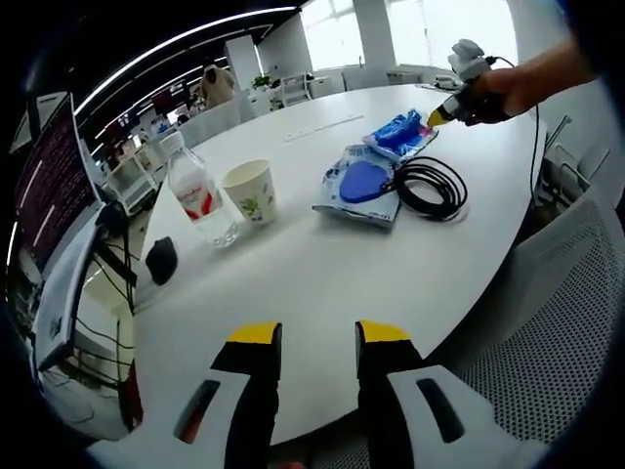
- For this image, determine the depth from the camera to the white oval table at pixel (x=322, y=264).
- 23.1 centimetres
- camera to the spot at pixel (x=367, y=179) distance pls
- 31.3 centimetres
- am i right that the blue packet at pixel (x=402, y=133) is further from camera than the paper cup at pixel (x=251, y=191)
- yes
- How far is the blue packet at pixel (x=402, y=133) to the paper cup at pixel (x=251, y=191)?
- 27.5 centimetres
